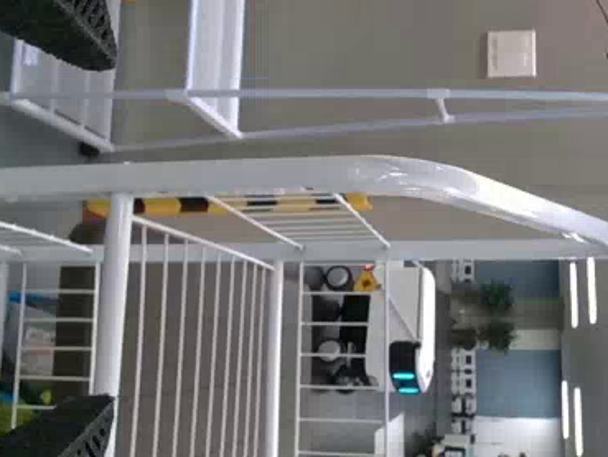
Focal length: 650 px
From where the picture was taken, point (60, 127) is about 5 ft away.
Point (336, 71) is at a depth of 6 ft.
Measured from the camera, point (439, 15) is 5 ft away.
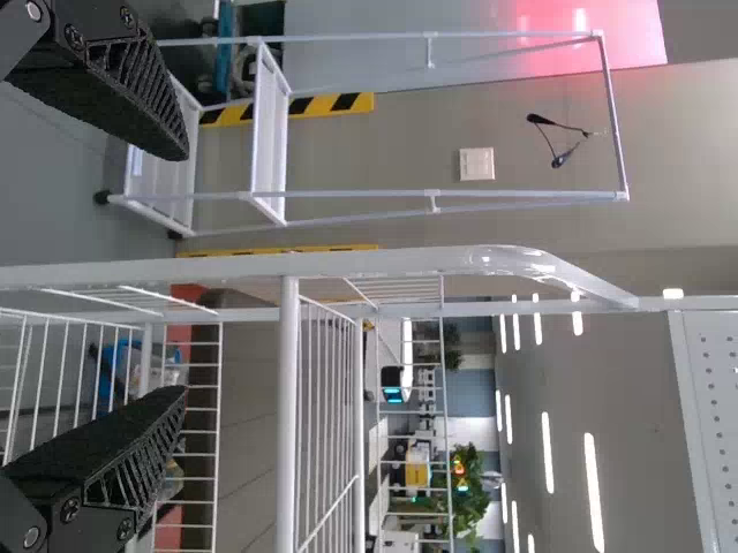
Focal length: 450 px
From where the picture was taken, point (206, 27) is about 7 ft away.
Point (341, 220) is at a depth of 5 ft.
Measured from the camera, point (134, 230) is 5 ft away.
